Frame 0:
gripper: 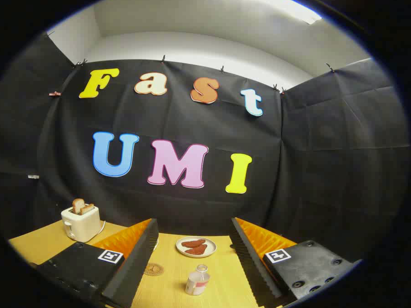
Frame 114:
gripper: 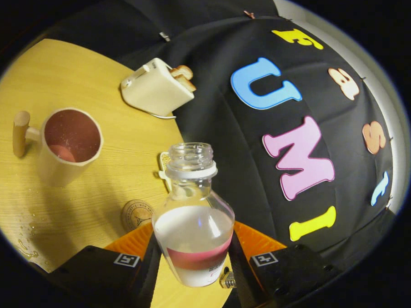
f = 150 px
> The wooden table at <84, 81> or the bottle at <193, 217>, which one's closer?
The bottle
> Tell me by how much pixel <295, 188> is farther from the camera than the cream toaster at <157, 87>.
0.208 m
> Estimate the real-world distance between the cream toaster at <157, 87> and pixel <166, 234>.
0.392 m
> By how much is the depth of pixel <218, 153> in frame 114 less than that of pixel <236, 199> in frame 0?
0.263 m
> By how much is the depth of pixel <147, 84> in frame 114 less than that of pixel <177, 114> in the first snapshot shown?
0.579 m
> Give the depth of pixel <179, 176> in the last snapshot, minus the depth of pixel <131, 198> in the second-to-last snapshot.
-0.677 m
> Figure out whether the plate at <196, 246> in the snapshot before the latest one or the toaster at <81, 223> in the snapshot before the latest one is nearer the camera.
The toaster
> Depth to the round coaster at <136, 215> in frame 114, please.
0.222 m
